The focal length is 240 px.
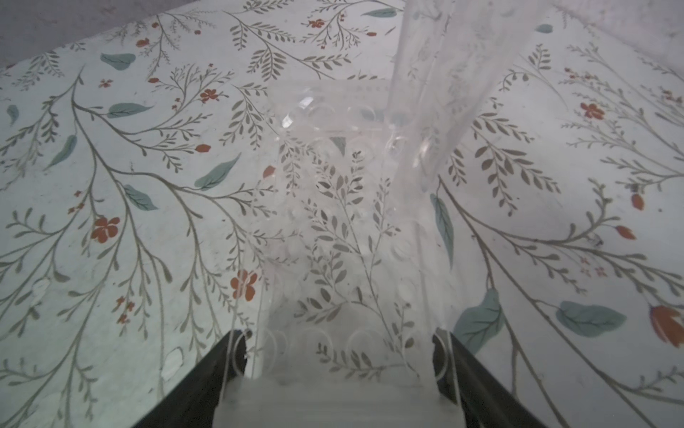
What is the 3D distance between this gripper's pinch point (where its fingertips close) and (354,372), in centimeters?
2.2

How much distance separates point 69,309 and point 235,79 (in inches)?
6.52

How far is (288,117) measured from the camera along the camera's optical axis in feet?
0.553

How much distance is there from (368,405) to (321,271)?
0.057 m

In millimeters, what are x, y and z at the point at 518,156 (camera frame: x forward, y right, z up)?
(151, 113, 31)

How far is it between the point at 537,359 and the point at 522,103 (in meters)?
0.153

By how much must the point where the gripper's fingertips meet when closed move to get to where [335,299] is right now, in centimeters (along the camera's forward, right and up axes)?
(2.4, -0.1, 0.8)

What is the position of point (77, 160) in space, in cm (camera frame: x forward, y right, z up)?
(15.7, -17.3, 2.9)

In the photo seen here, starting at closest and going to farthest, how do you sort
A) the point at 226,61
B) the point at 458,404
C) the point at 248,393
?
the point at 458,404 → the point at 248,393 → the point at 226,61

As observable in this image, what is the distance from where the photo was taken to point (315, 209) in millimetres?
139

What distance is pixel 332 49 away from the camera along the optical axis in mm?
199

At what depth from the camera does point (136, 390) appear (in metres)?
0.105

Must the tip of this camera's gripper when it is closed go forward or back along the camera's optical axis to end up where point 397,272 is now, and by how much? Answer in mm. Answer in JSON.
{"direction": "forward", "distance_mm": 29}

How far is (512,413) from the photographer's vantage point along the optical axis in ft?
0.189

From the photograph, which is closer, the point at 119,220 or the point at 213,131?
the point at 119,220

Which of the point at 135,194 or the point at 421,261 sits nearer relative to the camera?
the point at 421,261

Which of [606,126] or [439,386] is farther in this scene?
[606,126]

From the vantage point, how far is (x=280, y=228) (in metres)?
0.134

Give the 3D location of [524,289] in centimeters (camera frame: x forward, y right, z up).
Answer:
(11.8, 9.2, -3.8)

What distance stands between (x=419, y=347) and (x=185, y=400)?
0.298 feet

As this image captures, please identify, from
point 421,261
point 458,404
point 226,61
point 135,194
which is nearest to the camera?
point 458,404

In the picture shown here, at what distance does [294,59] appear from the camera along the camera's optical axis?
195mm

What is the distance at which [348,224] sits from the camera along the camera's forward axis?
13.4 cm

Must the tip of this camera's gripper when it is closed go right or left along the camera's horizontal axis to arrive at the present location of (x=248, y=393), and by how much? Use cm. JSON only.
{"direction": "left", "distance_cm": 3.8}

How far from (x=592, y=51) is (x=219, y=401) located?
0.322 m

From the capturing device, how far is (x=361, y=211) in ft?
0.451

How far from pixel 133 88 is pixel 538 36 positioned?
13.07 inches
